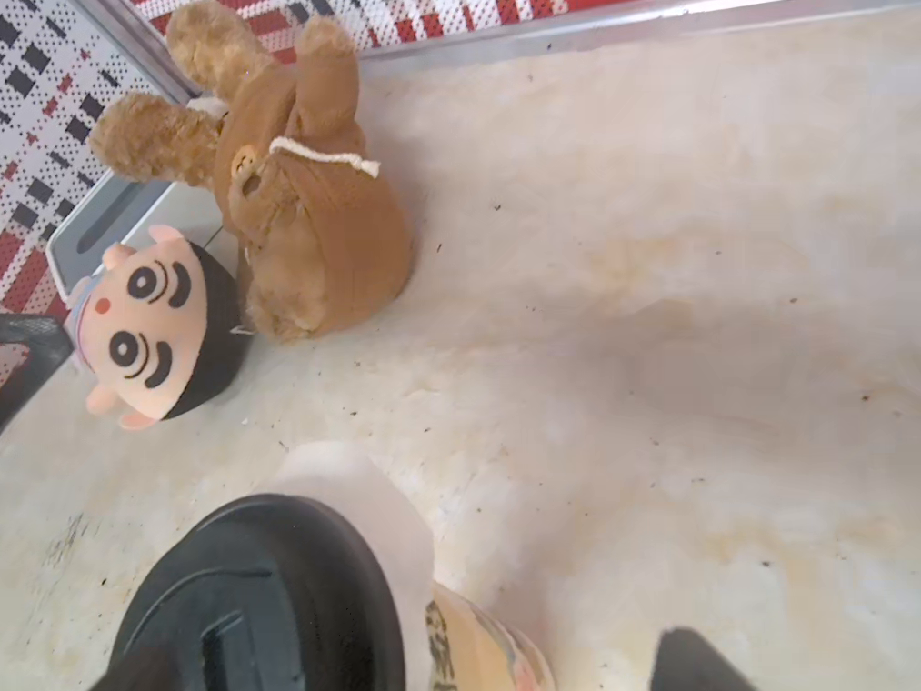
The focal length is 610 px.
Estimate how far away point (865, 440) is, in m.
0.266
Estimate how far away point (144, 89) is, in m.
0.760
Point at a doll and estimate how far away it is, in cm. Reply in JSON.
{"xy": [154, 333], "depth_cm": 41.8}
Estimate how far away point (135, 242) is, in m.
0.538
